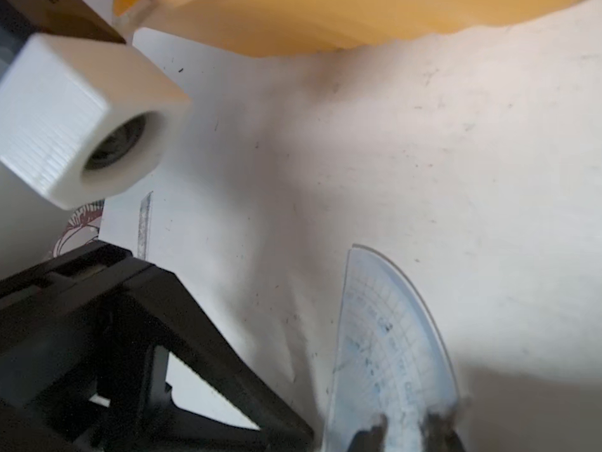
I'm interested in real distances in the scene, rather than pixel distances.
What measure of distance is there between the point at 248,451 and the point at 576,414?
0.108 metres

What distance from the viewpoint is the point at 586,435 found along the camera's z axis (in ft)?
0.246

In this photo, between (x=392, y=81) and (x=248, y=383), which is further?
(x=248, y=383)

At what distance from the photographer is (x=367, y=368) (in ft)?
0.429

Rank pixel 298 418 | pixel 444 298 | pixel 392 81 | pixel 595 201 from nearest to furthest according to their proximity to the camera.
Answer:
pixel 595 201 < pixel 444 298 < pixel 392 81 < pixel 298 418

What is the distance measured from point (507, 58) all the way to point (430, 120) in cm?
2.6

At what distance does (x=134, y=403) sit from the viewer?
0.511 ft

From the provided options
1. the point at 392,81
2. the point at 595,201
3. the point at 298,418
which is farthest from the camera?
the point at 298,418

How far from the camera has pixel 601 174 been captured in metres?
0.072

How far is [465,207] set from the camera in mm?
101

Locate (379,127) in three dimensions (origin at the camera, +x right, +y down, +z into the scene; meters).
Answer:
(0.026, -0.029, 0.133)

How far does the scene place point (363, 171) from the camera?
5.47 inches

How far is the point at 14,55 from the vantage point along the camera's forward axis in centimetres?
9.4

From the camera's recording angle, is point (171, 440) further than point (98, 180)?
Yes

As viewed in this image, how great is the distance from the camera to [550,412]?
82 mm

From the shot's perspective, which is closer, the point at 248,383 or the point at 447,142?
the point at 447,142

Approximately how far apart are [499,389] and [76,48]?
0.114 meters

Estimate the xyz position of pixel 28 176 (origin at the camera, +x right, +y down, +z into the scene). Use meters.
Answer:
(-0.053, -0.010, 0.100)

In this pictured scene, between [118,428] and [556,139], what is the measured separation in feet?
0.513

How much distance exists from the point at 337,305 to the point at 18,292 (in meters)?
0.089

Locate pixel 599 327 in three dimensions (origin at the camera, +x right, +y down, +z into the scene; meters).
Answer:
(0.058, 0.019, 0.073)

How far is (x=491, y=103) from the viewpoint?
0.095 metres

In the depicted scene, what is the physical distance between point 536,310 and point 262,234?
0.137 m
